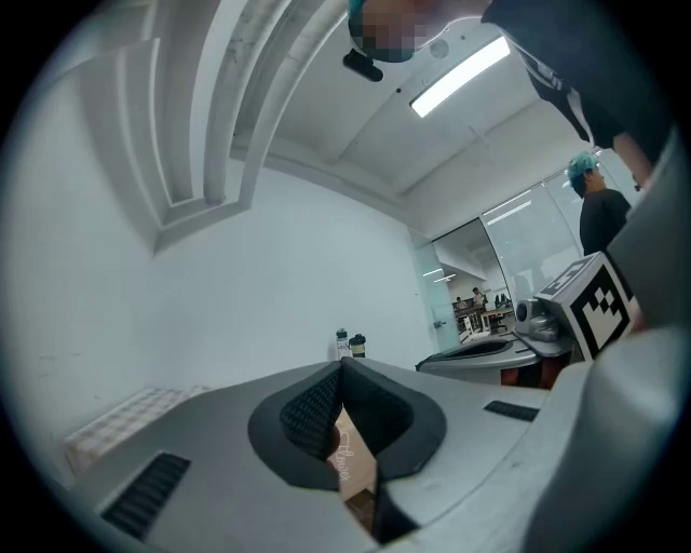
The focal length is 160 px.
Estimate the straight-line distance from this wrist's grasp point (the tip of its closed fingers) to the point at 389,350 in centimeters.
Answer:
124.1

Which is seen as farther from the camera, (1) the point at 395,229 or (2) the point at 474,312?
(2) the point at 474,312

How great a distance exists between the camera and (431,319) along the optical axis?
1699 millimetres

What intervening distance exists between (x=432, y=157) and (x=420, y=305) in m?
2.254

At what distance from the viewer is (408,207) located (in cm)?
266.5

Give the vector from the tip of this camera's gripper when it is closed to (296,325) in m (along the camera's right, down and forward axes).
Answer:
(-0.273, 0.221, 0.740)

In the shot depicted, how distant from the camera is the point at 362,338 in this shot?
2.779ft

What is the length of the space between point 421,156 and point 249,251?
2652 mm

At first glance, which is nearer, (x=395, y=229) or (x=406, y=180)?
(x=395, y=229)

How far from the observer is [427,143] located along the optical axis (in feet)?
5.877

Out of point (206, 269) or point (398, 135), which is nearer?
point (206, 269)

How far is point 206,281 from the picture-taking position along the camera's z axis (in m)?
0.655

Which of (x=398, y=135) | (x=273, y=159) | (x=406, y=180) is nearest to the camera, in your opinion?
(x=273, y=159)

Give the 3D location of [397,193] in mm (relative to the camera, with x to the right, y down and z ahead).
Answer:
(931, -1440, 2602)

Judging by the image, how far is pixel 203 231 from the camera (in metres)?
0.704

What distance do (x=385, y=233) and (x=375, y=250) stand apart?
1.137ft

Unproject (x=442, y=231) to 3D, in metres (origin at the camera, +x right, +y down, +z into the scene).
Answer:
(1.502, -0.683, 2.248)

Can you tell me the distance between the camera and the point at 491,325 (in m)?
2.710

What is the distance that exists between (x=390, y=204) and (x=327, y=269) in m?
1.833

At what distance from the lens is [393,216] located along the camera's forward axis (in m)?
2.234

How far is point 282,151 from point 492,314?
4.525 meters

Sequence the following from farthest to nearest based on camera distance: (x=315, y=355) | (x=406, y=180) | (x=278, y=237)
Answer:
(x=406, y=180) > (x=278, y=237) > (x=315, y=355)

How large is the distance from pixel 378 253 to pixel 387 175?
1.655 metres

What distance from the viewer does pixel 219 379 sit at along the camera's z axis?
546 millimetres

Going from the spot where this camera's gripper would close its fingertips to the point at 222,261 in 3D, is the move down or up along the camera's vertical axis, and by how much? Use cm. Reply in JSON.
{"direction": "up", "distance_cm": 12.6}

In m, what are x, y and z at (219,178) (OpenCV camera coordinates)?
(-0.679, -0.529, 0.676)

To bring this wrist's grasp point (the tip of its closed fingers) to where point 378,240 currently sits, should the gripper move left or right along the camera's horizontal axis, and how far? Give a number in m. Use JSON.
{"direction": "right", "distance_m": 0.327}
